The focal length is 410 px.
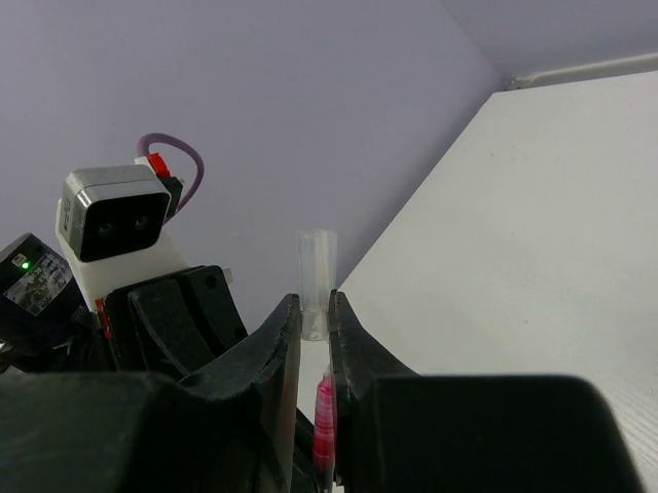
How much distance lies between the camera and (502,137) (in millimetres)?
617

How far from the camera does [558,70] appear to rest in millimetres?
628

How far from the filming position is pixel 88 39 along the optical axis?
57.5cm

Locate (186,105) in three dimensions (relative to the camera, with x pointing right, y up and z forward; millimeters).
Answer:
(-227, 227, 635)

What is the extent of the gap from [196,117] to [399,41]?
363 millimetres

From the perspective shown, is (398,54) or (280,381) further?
(398,54)

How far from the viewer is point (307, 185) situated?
71.8 centimetres

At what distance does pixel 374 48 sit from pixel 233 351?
69.8 cm

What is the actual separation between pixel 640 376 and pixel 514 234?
0.214 m

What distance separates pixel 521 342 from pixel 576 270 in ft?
0.279

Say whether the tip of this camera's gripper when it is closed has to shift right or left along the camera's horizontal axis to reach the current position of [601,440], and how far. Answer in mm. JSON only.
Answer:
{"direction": "right", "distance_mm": 27}

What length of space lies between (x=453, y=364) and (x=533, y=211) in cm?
20.2

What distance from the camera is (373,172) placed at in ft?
2.432

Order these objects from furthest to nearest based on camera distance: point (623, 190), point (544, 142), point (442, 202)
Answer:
point (442, 202) → point (544, 142) → point (623, 190)

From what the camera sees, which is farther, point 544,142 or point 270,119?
point 270,119

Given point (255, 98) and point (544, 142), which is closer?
point (544, 142)

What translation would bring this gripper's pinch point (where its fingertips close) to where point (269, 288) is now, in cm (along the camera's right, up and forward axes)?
(-10.8, -5.2, 60.4)

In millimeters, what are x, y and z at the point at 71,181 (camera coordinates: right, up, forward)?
(-121, 32, 188)

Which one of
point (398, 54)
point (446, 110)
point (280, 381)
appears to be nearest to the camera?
point (280, 381)

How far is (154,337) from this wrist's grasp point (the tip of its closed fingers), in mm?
88

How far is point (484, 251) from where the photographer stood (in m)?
0.496

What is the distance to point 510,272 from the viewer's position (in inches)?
17.42

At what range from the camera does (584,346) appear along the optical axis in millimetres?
330

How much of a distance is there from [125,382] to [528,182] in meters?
0.551

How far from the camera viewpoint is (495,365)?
38.7cm

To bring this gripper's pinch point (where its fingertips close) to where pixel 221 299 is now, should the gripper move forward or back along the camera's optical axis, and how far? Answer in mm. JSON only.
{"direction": "forward", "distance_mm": 70}

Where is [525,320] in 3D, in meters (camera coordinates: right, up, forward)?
(0.188, -0.069, 0.389)
